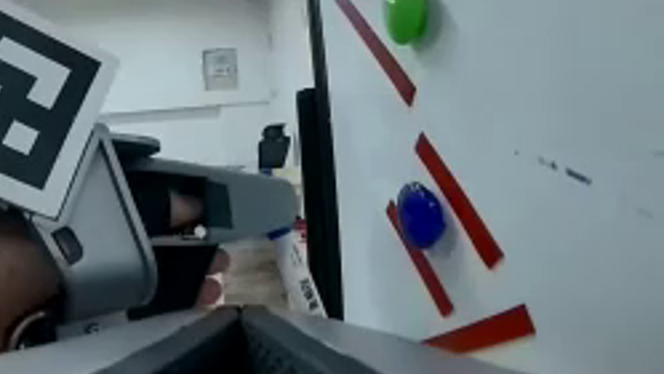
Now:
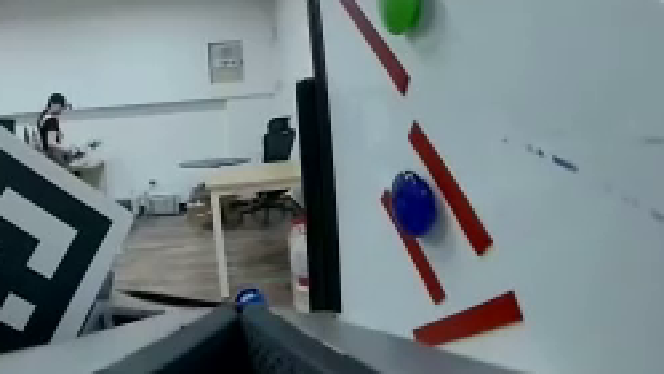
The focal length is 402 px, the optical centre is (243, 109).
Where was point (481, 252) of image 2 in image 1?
[491, 265]
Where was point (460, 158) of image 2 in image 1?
[468, 170]
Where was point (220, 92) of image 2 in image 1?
[214, 99]
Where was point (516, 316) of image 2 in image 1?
[527, 330]
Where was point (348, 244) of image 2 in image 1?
[349, 253]
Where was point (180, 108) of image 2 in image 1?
[173, 115]
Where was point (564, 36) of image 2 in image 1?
[576, 47]
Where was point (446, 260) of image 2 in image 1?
[455, 273]
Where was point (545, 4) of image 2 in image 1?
[556, 15]
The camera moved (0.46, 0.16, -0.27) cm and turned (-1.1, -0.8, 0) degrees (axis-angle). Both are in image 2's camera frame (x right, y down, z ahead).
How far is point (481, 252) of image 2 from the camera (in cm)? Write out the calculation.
Match in image 1: (491, 265)
Lens distortion: too large to triangulate
Depth by eye: about 12.9 cm
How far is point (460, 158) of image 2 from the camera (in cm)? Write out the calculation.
Match in image 1: (468, 170)
Lens distortion: too large to triangulate
Depth by eye: about 14.1 cm
